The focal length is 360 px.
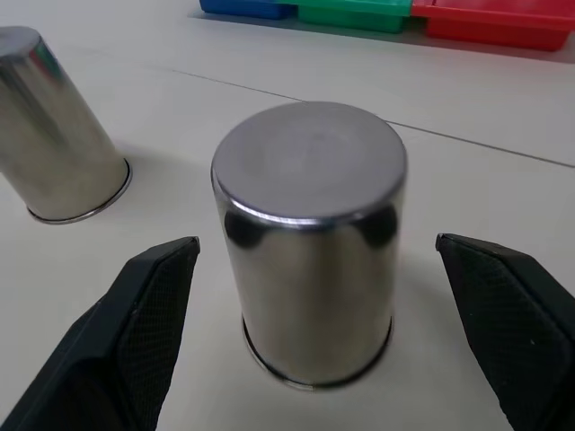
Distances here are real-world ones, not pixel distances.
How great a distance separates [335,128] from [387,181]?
0.93 inches

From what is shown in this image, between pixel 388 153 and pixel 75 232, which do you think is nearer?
pixel 388 153

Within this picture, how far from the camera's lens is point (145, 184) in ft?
0.720

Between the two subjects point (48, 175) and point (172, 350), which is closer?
point (172, 350)

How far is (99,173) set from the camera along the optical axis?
199 millimetres

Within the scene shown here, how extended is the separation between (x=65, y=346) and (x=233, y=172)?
0.053 m

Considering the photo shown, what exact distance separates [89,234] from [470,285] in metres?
0.189

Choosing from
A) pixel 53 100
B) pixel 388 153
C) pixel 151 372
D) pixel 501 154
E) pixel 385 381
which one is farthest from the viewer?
pixel 501 154

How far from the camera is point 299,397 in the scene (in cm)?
12.3

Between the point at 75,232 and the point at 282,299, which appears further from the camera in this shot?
the point at 75,232

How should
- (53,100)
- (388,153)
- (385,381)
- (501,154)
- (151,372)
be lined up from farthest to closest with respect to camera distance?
(501,154), (53,100), (385,381), (388,153), (151,372)

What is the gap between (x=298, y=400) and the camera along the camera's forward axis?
0.401 feet

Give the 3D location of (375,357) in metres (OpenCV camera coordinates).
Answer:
(0.035, 0.053, 0.130)

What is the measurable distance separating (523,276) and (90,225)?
0.669ft

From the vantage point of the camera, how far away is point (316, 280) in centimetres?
9.3

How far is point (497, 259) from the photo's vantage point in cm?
7.5

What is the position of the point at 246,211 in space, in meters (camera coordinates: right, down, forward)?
(-0.008, -0.001, 0.086)

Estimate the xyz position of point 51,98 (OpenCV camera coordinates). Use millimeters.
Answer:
(-108, -54, 168)

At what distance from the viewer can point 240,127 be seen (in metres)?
0.105

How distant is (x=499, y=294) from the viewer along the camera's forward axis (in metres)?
0.073

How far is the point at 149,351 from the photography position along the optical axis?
67 mm

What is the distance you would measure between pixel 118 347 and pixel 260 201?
0.044 metres

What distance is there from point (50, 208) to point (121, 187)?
0.127 ft
